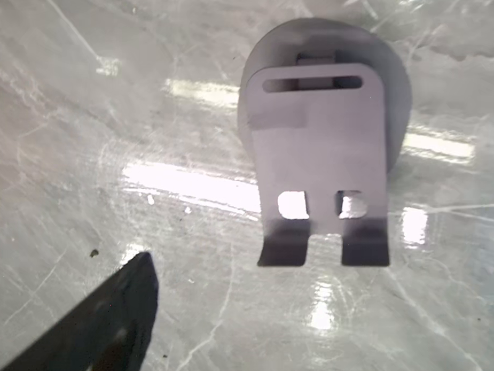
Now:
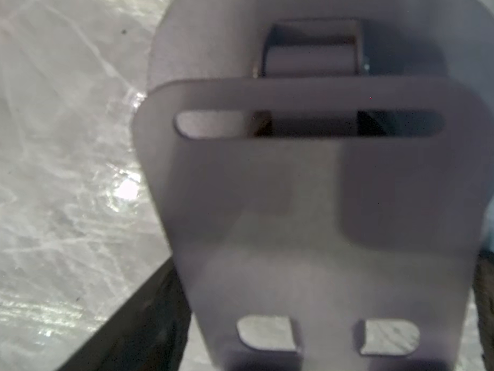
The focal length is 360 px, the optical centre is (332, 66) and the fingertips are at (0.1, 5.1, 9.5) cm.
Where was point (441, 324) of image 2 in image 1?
[376, 190]
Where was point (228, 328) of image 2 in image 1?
[273, 201]
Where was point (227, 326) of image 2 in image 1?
[273, 200]
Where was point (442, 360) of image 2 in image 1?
[379, 217]
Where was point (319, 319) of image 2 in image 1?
[318, 189]
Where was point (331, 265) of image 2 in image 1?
[323, 155]
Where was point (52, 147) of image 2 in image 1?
[188, 118]
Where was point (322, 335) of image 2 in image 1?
[320, 203]
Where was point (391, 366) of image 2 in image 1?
[355, 224]
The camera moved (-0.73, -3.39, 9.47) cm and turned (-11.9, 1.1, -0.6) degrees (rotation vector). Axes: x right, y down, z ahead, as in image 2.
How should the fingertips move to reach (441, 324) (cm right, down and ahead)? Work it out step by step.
Same point in image 1: (376, 190)
Lens distortion: small
With the camera's turn undone = (376, 190) rotated by (11.9, -1.1, 0.6) degrees = (366, 111)
Disparity in y = 111 − 324 = -213 px
Pixels from centre = 111 − 66 = 45 px
Depth = (focal length × move down − pixels from centre × move ahead) / disparity = (360 × (-3.39) − 45 × 9.47) / (-213) = (-1220.4 − 426.15) / (-213) = -1646.55 / (-213) = 7.7 cm
Right of the camera ≈ 2.3 cm
Down from the camera ≈ 5.2 cm
From the fingertips = (right, down, depth) − fingertips = (2.3, 5.2, 7.7) − (0.1, 5.1, 9.5) = (2.2, 0.1, -1.8) cm
Is that point where the fingertips would close? maybe
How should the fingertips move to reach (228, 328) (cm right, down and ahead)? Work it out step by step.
Same point in image 1: (273, 201)
Lens distortion: small
With the camera's turn undone = (273, 201) rotated by (11.9, -1.1, 0.6) degrees = (268, 120)
Disparity in y = 120 − 328 = -208 px
Pixels from centre = 120 − 66 = 54 px
Depth = (focal length × move down − pixels from centre × move ahead) / disparity = (360 × (-3.39) − 54 × 9.47) / (-208) = (-1220.4 − 511.38) / (-208) = -1731.78 / (-208) = 8.3 cm
Right of the camera ≈ -2.4 cm
Down from the camera ≈ 5.6 cm
From the fingertips = (right, down, depth) − fingertips = (-2.4, 5.6, 8.3) − (0.1, 5.1, 9.5) = (-2.5, 0.5, -1.2) cm
Is that point where the fingertips would close? maybe
